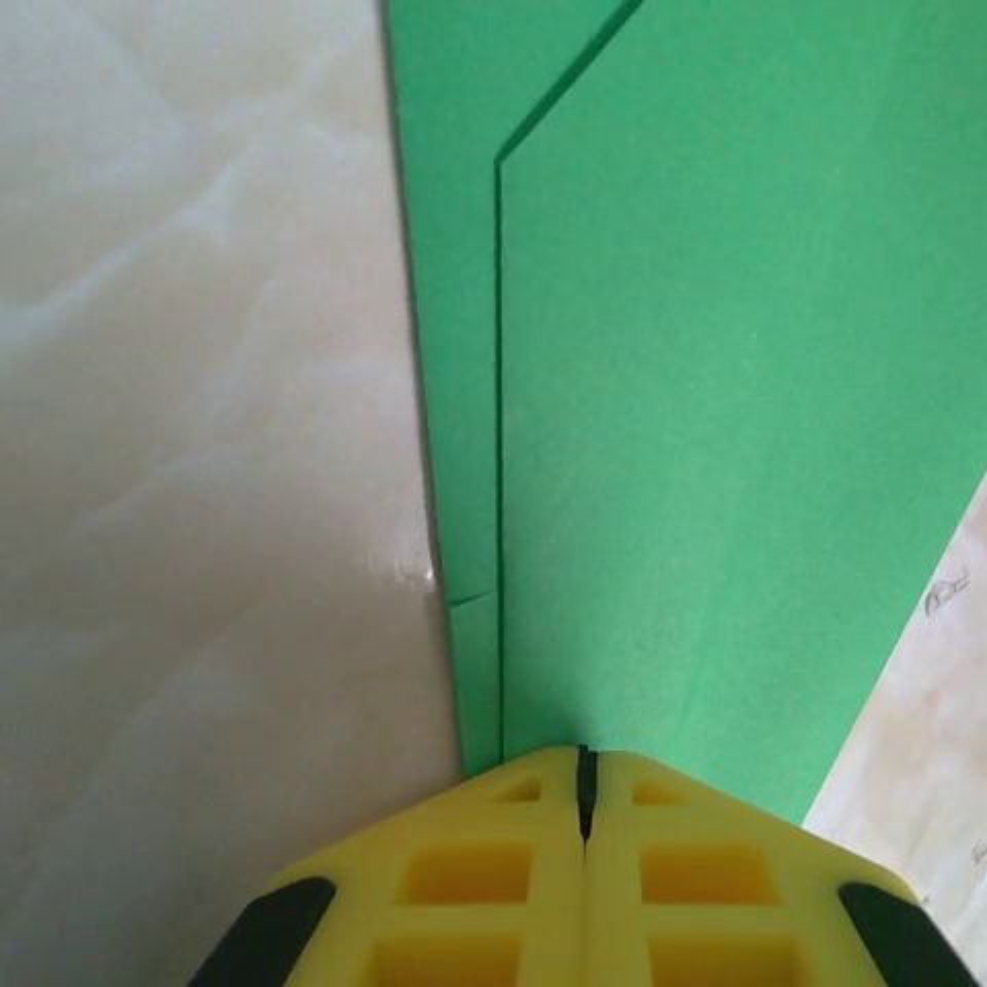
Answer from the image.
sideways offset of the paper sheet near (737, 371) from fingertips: Right 1.8 cm.
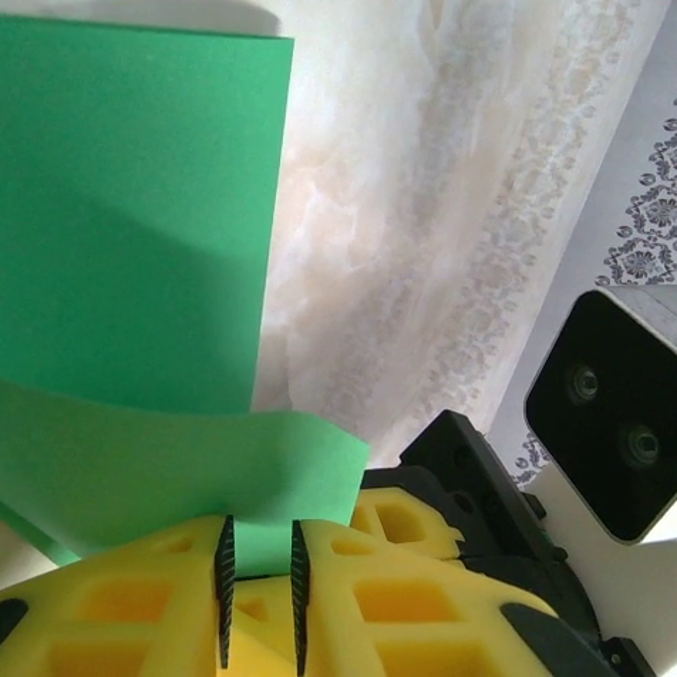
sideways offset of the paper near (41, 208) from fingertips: Left 2.7 cm.
